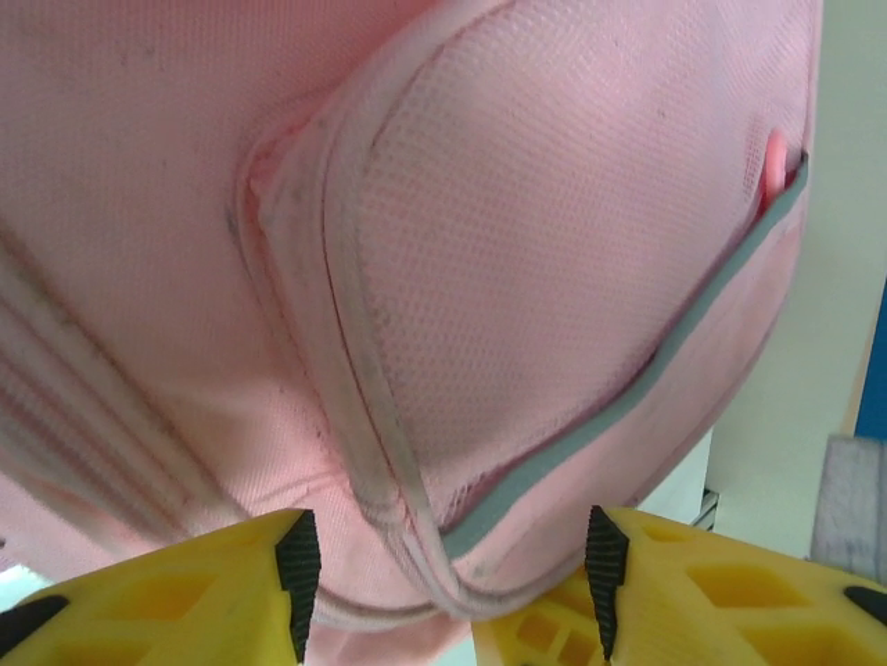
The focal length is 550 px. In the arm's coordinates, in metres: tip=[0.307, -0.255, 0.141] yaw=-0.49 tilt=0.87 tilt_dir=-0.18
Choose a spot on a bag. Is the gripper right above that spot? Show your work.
Bag: pixel (420, 271)
Where the gripper would land: (403, 510)
Error right in the image: about 0.002 m
Error up in the image: about 0.044 m
Image right, in the arm's axes = (cos(yaw), sin(yaw)) = (cos(-0.49), sin(-0.49)) = (0.882, -0.471)
Image up, in the arm's axes = (-sin(yaw), cos(yaw)) = (0.471, 0.882)
Move = error right * image right + error up * image up = 0.002 * (0.882, -0.471) + 0.044 * (0.471, 0.882) = (0.022, 0.038) m
New position = tip + move = (0.307, -0.255) + (0.022, 0.038) = (0.329, -0.217) m
Length of the move = sqrt(0.022^2 + 0.038^2) = 0.044 m
Lined up (within 0.02 m)? 0.044 >= 0.02, so no
